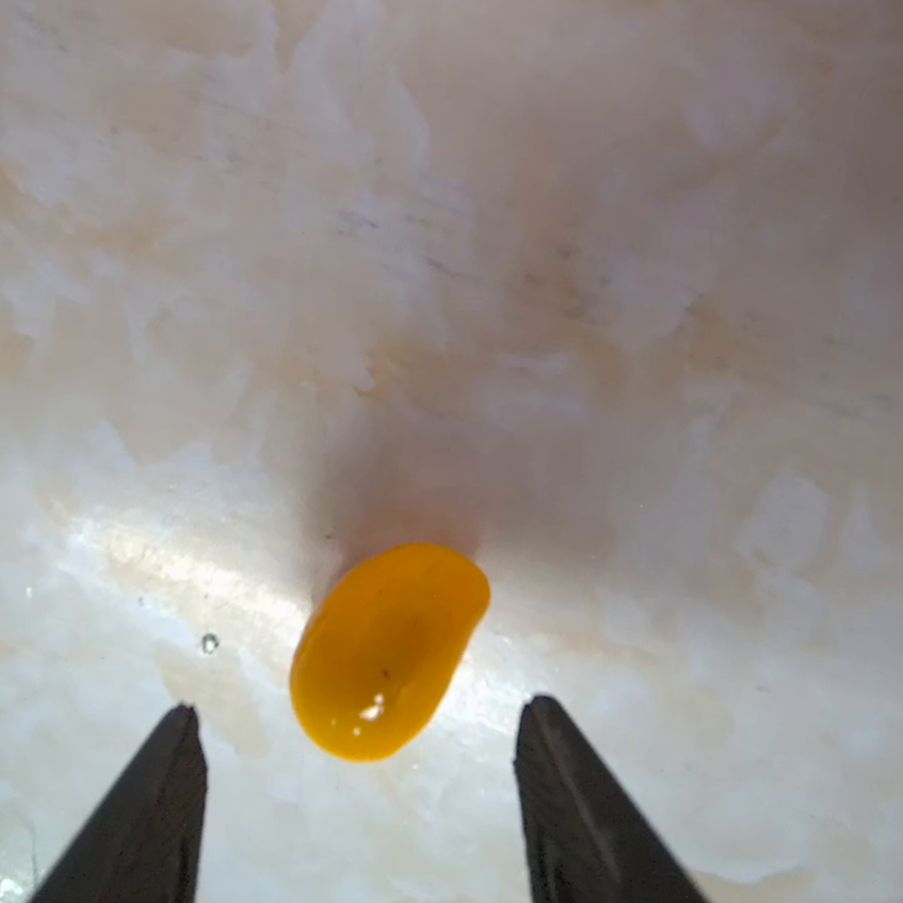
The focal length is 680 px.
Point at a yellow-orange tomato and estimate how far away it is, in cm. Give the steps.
Location: (383, 643)
Opposite edges: (315, 613), (450, 681)
Size in pixels = √((450 − 315)² + (681 − 613)²) = 151 px
Actual size ≈ 2.6 cm
Distance from the camera = focal length × actual size ÷ size in pixels = 680 × 2.6 ÷ 151 = 11.7 cm
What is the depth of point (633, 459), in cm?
12.4
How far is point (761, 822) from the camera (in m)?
0.131
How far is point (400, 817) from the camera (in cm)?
13.7
